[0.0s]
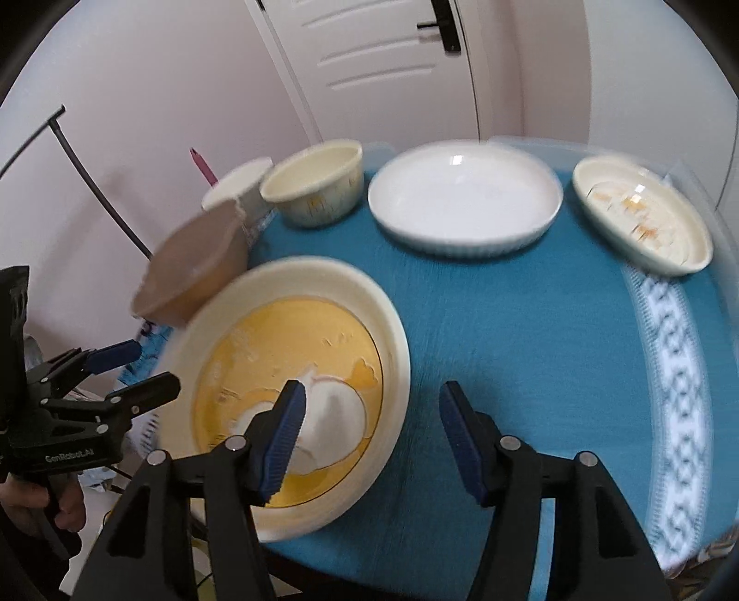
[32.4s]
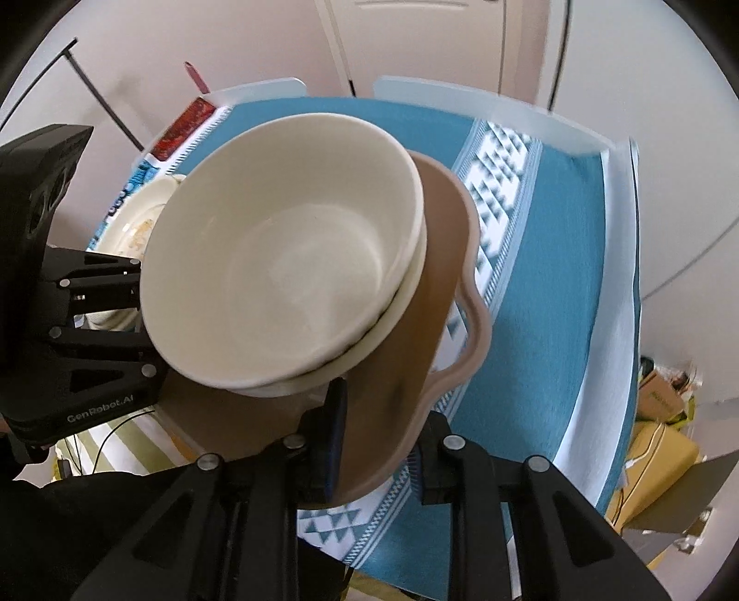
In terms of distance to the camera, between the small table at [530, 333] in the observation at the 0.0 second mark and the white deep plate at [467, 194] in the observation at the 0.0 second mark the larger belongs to the white deep plate.
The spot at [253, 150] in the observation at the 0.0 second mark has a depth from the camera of 900 mm.
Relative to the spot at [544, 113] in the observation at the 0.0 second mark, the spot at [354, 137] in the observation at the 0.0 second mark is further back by 647 mm.
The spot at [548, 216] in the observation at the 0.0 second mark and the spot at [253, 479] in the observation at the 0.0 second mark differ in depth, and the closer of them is the spot at [253, 479] in the observation at the 0.0 second mark.
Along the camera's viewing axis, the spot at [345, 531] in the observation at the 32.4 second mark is 141 mm out.
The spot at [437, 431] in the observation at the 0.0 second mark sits 151 mm from the camera.
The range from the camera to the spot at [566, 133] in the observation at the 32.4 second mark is 180 mm.
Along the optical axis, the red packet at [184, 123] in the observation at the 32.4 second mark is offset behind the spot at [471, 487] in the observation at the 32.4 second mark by 297 mm.
